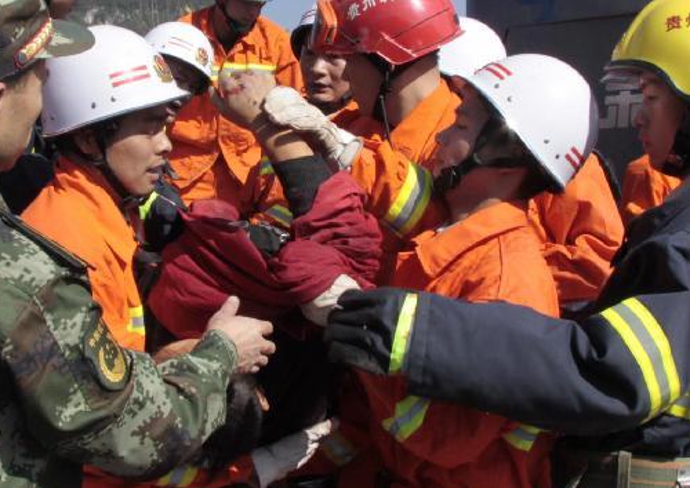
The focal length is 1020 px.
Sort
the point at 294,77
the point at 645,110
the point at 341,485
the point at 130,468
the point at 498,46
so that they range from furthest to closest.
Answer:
the point at 294,77
the point at 498,46
the point at 341,485
the point at 645,110
the point at 130,468

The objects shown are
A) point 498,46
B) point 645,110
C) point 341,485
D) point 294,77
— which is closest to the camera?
point 645,110

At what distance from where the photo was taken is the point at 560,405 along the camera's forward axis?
79.8 inches

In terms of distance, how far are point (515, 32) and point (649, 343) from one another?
114 inches

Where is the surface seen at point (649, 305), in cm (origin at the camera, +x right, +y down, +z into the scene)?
(61, 12, 207)

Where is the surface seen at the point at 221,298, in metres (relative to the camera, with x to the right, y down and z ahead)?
(-0.29, 0.13, 2.39)

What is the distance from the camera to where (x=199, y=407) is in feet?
6.56

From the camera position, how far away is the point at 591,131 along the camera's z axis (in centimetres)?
256

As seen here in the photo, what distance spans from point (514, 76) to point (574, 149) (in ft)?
0.77

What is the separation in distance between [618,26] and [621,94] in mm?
302

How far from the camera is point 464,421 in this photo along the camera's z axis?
2.24 metres

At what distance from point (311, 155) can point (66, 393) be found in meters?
1.02

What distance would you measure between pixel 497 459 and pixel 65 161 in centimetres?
132

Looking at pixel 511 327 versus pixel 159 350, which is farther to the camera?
pixel 159 350

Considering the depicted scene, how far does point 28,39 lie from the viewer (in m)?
1.86

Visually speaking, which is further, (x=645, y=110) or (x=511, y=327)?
(x=645, y=110)

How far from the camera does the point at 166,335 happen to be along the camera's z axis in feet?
8.74

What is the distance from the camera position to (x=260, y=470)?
8.34ft

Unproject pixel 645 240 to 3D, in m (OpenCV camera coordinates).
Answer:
(0.67, -0.01, 2.28)

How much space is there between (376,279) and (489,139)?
51 cm

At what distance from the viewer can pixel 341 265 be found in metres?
2.44

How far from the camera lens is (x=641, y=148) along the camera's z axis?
437cm
